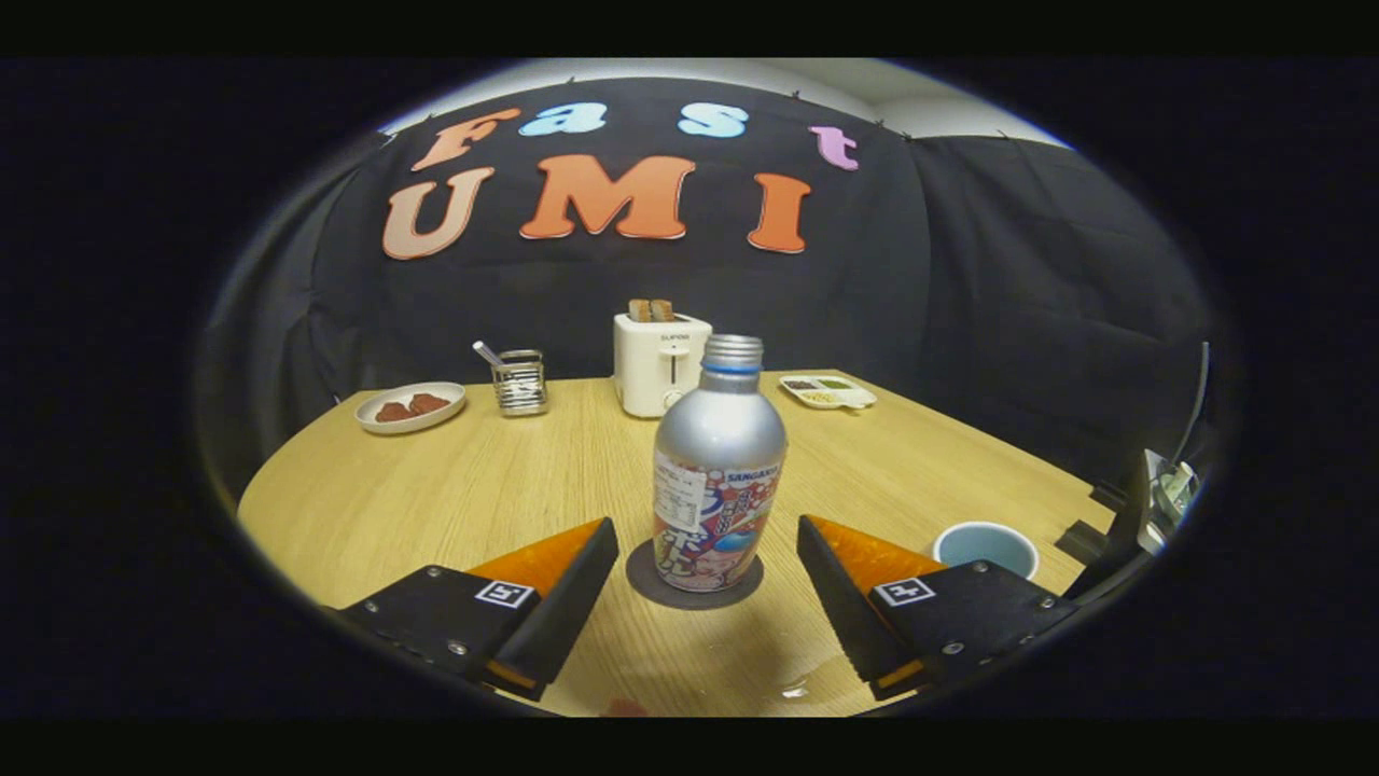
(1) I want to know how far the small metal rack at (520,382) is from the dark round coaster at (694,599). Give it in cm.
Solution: Around 40.1cm.
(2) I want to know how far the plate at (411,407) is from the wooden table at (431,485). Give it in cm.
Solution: Around 23.7cm.
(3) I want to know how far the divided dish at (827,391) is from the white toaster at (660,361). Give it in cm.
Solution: Around 31.6cm.
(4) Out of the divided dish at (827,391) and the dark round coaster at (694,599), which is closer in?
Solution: The dark round coaster is closest.
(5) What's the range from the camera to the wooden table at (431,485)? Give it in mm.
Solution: That's 276mm.
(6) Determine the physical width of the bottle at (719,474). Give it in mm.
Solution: Looks like 60mm.
